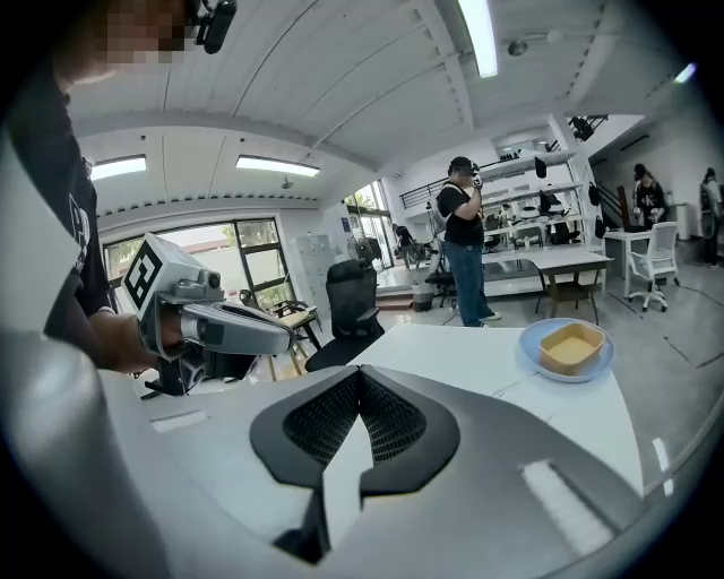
> Which is farther away in this picture, the spot at pixel (337, 135) or the spot at pixel (304, 337)?
the spot at pixel (304, 337)
> Give an estimate of the distance between the spot at pixel (304, 337) and the spot at pixel (448, 136). Report lengths in m. Round it.
around 4.2 metres
> Find the distance between the spot at pixel (475, 334) and the camera. Report lengths in m. Round it.
around 0.5 metres
> How far is the spot at pixel (427, 320) from me, looking through this camera (m)? Round it.
around 2.3 metres
> please estimate depth for the spot at pixel (330, 291)
Report lengths in m. Round it.
around 1.5 metres
